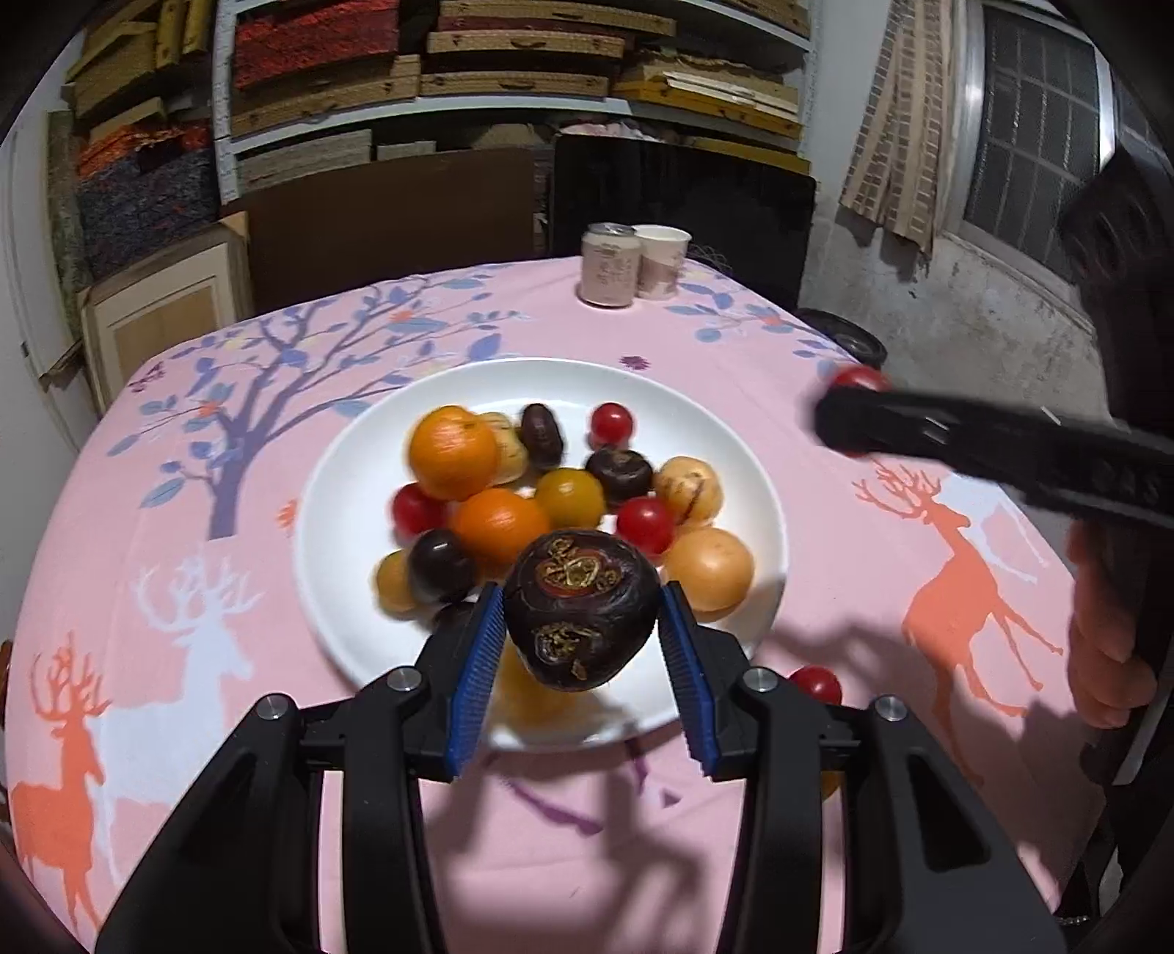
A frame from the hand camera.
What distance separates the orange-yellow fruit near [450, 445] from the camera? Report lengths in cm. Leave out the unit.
20
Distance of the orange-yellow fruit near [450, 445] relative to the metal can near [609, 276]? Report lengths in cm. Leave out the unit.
35
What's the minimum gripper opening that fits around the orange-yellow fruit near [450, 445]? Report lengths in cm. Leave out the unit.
4
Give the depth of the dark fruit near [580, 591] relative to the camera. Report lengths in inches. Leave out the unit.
4
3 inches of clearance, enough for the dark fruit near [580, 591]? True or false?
true
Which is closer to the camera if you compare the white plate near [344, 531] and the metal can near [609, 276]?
white plate
